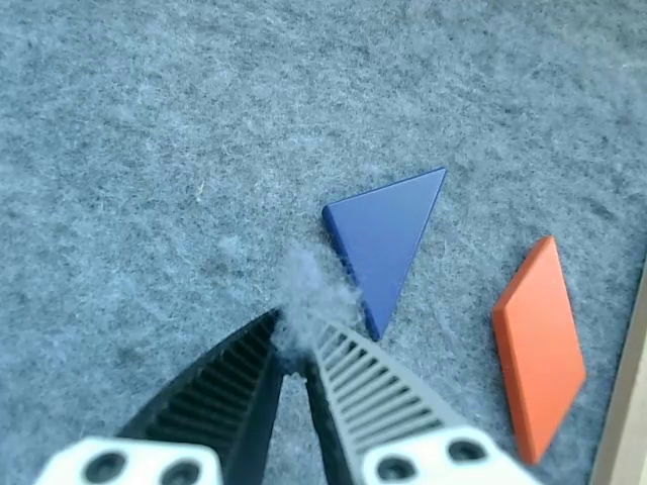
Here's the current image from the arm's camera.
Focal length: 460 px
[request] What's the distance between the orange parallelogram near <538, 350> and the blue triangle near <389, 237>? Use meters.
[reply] 0.058 m
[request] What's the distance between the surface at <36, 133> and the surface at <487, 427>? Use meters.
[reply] 0.171 m
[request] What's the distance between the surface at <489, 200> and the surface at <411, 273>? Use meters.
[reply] 0.040 m
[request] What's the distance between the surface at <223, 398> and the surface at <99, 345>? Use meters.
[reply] 0.062 m
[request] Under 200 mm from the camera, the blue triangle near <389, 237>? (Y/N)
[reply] Y
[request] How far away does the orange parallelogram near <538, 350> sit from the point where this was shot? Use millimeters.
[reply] 144 mm
